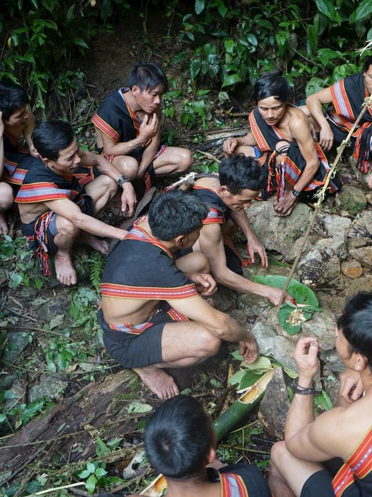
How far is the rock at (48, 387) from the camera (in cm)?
383.4
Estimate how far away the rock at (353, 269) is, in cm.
462.1
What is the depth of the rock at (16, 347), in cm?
411.3
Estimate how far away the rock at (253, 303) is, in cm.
419.5
